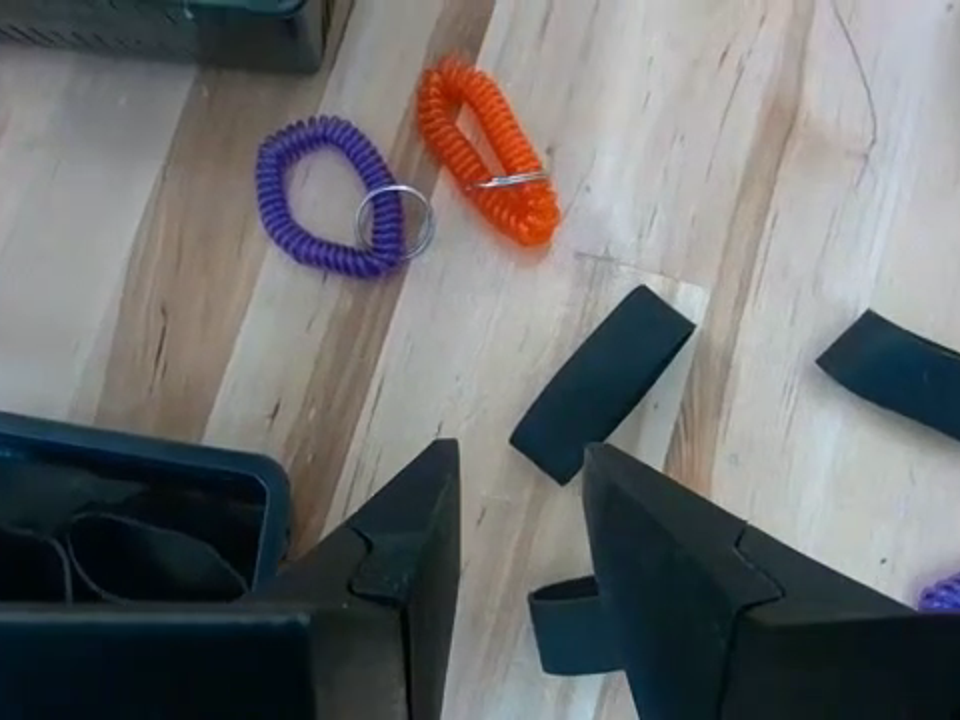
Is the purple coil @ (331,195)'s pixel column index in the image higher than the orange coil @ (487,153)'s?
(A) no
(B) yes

A

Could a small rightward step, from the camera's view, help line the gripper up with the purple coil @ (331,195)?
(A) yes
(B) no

B

